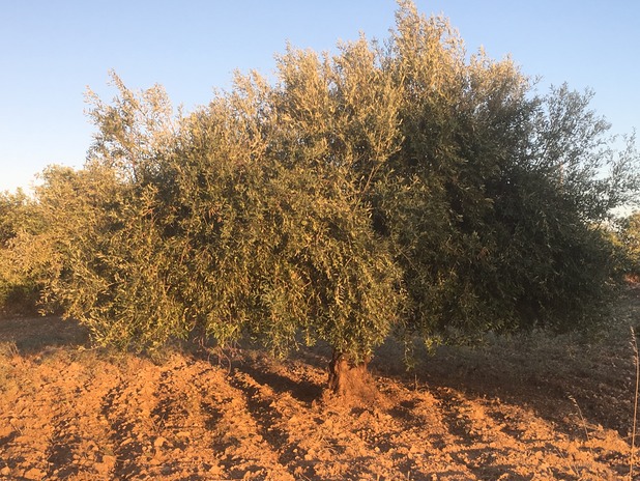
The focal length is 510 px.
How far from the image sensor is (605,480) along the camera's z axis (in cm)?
590

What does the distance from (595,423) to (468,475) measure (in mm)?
4205

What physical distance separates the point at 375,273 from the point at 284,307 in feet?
4.84

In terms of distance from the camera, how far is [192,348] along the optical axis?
16781 millimetres

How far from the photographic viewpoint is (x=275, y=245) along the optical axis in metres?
7.50

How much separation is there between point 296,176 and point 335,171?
664 mm

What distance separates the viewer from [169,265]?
767cm

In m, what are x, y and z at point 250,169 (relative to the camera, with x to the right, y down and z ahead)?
(-1.04, -1.06, 7.63)

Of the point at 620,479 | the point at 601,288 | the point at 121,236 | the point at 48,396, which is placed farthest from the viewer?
the point at 48,396

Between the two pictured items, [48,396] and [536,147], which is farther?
[48,396]

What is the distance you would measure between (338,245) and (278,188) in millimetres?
1244

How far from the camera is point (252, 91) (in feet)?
30.3

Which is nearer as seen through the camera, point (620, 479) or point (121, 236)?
point (620, 479)

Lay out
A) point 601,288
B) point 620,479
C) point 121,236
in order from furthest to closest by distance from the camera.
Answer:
1. point 601,288
2. point 121,236
3. point 620,479

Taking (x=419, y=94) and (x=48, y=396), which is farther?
(x=48, y=396)

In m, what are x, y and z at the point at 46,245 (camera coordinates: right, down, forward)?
(-5.15, 0.09, 9.64)

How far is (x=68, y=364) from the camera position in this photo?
14445 mm

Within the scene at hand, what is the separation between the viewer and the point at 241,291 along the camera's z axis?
25.4 ft

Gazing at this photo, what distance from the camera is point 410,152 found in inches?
337

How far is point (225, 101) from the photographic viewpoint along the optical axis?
9.07m

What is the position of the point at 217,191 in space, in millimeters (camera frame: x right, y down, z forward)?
(-1492, -719, 7504)

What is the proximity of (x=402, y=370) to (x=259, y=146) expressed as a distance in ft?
26.3

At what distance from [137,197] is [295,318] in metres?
3.11
